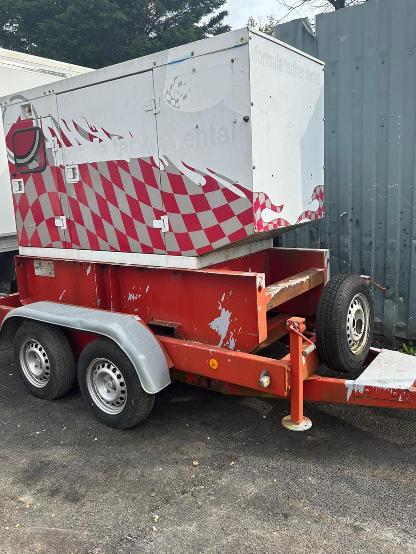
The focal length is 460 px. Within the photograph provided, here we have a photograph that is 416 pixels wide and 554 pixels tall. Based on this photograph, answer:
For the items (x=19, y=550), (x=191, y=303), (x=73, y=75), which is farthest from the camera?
(x=73, y=75)

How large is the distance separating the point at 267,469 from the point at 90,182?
9.26 ft

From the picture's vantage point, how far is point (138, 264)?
404 cm

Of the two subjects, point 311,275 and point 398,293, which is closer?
point 311,275

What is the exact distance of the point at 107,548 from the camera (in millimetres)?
2710

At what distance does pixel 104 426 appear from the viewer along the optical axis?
4063 mm

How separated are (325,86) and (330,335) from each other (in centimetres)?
334

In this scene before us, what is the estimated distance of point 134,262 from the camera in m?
4.06

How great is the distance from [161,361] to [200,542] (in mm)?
1354

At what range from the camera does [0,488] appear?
329cm

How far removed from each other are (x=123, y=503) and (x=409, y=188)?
4.18 m

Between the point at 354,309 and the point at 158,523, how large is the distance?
2.24 meters

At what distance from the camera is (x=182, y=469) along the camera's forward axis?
134 inches

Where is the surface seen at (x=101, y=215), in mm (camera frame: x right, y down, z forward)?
(-968, -562, 4203)

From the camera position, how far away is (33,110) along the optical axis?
4490 mm

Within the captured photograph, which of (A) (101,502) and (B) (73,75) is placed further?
(B) (73,75)

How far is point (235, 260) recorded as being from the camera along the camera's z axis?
4.18 meters

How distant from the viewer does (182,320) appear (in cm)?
397

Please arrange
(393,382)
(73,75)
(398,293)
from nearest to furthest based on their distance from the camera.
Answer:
(393,382) < (398,293) < (73,75)

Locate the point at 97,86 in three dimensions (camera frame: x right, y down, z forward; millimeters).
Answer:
(-948, -1640, 3967)

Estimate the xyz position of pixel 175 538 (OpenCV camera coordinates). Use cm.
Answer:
(-19, 154, 276)

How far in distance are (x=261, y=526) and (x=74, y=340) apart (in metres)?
2.51
